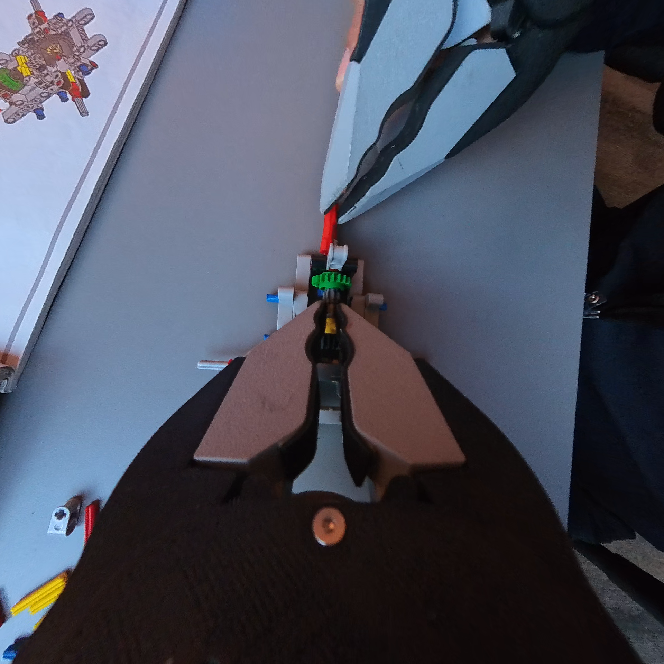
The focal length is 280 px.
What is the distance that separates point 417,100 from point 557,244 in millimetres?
150

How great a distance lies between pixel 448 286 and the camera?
0.617 feet

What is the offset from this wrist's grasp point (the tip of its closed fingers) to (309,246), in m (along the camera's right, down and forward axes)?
(-0.014, -0.038, 0.022)

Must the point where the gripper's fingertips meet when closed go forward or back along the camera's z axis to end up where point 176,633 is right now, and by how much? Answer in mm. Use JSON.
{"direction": "back", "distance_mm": 113}

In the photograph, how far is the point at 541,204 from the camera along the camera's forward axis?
0.21 metres

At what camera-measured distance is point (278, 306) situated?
0.552 feet

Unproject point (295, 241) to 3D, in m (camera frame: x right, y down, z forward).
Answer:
(-0.023, -0.057, 0.174)

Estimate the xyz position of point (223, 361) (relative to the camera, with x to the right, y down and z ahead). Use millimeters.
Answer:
(-63, 17, 161)

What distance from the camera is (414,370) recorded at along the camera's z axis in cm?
9.0

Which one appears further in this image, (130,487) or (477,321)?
(477,321)

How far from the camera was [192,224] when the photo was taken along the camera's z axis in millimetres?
164

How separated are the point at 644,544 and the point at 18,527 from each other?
168.5 centimetres

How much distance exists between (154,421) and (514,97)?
0.799 ft

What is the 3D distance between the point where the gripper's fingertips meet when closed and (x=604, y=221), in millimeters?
364

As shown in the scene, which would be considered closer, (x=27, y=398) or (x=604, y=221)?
(x=27, y=398)

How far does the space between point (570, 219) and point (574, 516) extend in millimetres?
309

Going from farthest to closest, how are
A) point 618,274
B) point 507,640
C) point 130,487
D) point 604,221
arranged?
point 604,221
point 618,274
point 130,487
point 507,640

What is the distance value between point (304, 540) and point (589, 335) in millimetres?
303

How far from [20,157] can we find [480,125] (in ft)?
0.79

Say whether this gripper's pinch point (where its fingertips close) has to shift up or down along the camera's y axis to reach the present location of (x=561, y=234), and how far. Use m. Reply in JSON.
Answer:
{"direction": "up", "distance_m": 0.057}

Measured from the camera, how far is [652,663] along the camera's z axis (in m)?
0.97

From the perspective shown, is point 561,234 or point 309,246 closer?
point 309,246

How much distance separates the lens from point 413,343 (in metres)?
0.18

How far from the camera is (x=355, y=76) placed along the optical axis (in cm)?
11.8

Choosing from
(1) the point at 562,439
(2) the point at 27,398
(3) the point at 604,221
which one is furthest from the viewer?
(3) the point at 604,221

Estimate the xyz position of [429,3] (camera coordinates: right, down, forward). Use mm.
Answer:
(38, -126, 107)

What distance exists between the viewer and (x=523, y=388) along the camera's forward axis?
190mm
